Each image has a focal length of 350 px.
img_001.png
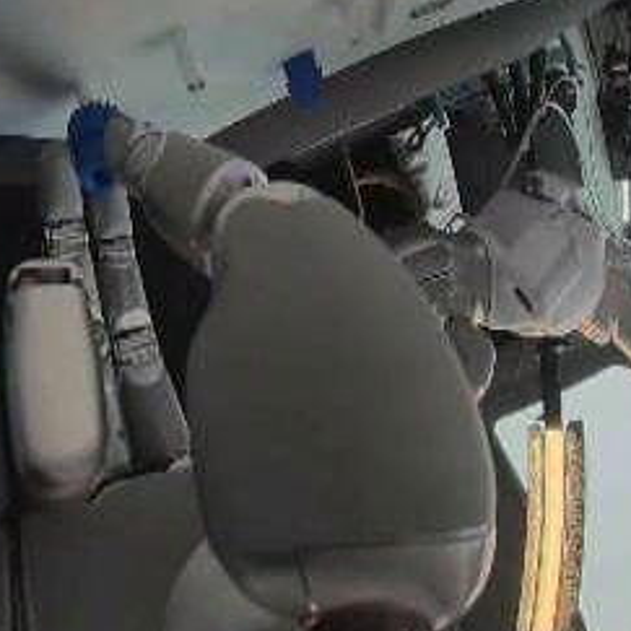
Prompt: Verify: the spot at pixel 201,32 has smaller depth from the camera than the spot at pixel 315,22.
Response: Yes

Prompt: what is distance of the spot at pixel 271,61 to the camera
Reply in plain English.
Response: In this image, the depth of the spot at pixel 271,61 is roughly 170 millimeters.

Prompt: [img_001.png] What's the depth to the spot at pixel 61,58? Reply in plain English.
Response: The depth of the spot at pixel 61,58 is 78 millimeters.

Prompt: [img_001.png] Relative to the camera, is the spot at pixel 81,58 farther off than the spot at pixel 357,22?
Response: No

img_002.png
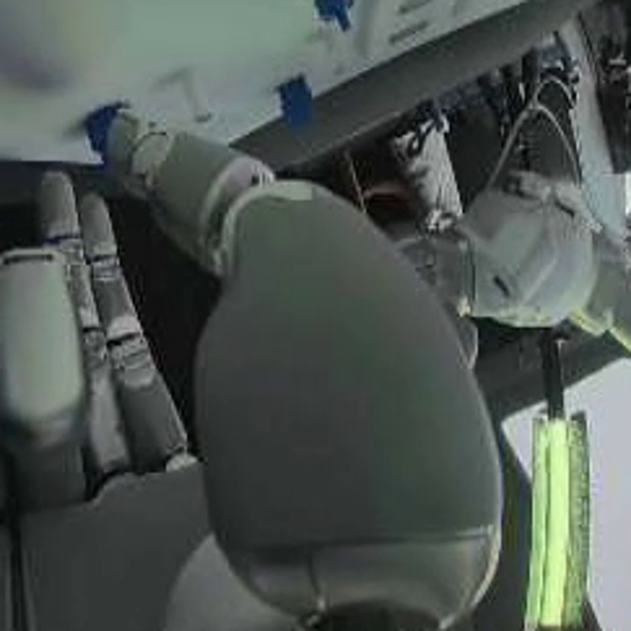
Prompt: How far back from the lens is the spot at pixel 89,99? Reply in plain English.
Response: Seen from the camera, the spot at pixel 89,99 lies at a depth of 106 millimeters.

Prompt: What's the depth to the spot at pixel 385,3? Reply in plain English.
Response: Measured from the camera, the spot at pixel 385,3 is 141 millimeters away.

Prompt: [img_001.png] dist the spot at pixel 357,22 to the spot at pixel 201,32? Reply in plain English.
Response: The estimated distance from the spot at pixel 201,32 to the spot at pixel 357,22 is 92 millimeters.

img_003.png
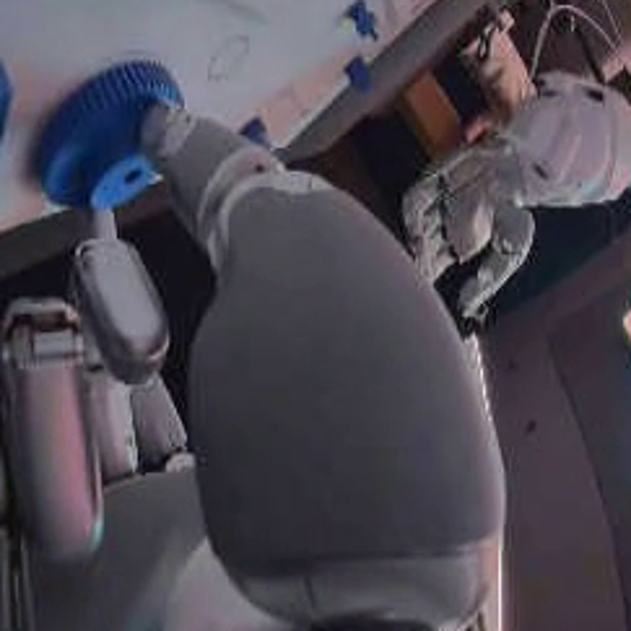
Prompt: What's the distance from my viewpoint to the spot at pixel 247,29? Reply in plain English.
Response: Along the camera's viewing axis, the spot at pixel 247,29 is 127 millimeters out.

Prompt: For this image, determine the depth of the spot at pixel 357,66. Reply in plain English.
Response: The distance from the camera to the spot at pixel 357,66 comes out to 283 millimeters.

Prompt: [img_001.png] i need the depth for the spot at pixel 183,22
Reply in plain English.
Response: The distance between the lens and the spot at pixel 183,22 is 99 millimeters.

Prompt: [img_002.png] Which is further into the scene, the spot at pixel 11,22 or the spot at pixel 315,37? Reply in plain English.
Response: Of the spot at pixel 11,22 and the spot at pixel 315,37, the camera is farther from the spot at pixel 315,37.

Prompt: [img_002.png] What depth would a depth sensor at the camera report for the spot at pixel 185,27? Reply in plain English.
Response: The estimated depth of the spot at pixel 185,27 from the camera is 100 millimeters.

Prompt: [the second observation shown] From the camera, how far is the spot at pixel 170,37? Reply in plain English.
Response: The distance from the camera to the spot at pixel 170,37 comes out to 100 millimeters.

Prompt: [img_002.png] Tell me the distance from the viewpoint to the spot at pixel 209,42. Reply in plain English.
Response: The range from the camera to the spot at pixel 209,42 is 118 millimeters.

